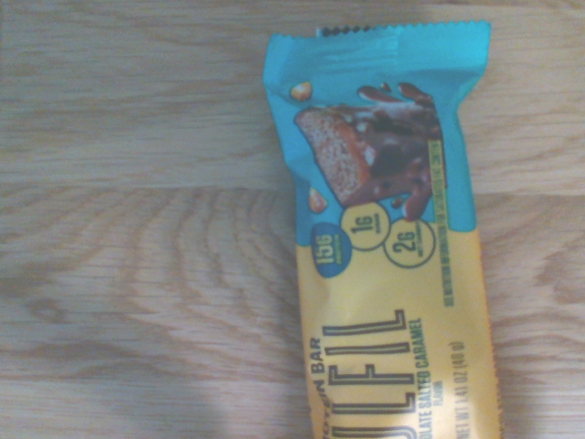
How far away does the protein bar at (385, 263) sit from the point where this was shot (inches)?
Its depth is about 5.9in.
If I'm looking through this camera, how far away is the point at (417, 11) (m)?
Roughly 0.168m.
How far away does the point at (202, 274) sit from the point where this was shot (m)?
0.164m, roughly.
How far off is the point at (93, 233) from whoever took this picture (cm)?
Estimated at 16.4cm.
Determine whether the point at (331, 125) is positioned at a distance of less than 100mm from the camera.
No
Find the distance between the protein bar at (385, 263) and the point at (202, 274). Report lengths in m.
My estimate is 0.051m.
